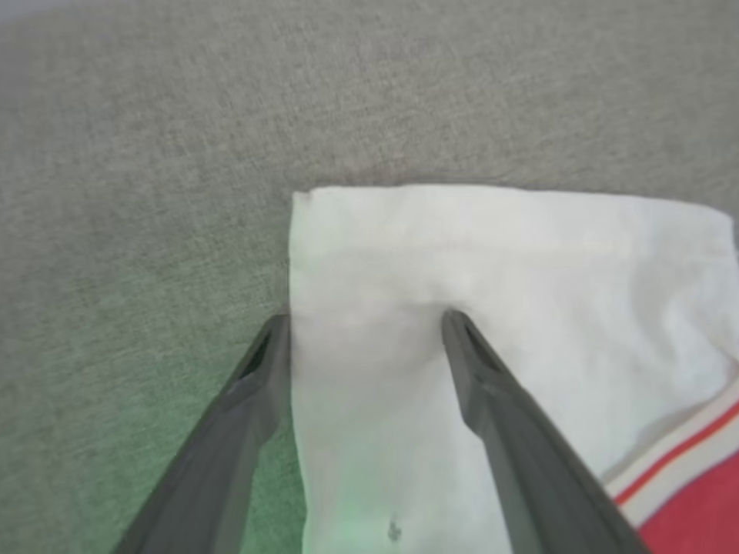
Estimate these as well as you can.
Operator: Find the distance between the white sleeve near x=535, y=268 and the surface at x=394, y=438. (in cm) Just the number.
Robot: 7.1
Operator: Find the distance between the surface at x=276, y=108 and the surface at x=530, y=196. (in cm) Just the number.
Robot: 9.2
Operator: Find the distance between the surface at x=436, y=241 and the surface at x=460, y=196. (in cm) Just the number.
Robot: 1.7
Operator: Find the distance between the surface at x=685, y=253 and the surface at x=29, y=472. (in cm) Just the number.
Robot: 23.8
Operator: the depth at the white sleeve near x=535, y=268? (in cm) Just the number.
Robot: 12.7
